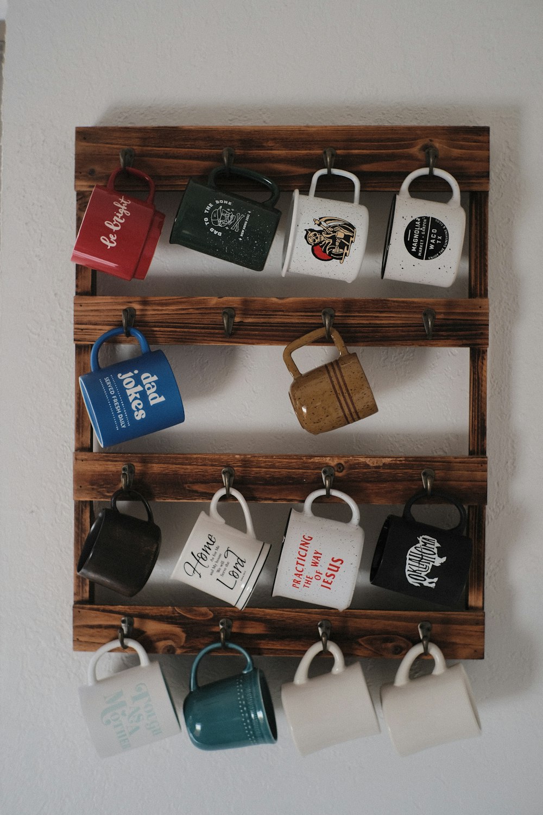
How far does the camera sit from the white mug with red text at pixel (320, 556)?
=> approx. 0.836m
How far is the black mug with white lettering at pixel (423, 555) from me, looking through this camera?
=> approx. 0.836m
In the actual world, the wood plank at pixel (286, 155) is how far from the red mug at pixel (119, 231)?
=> approx. 0.200m
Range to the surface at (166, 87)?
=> approx. 0.921m
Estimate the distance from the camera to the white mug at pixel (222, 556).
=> approx. 0.838m
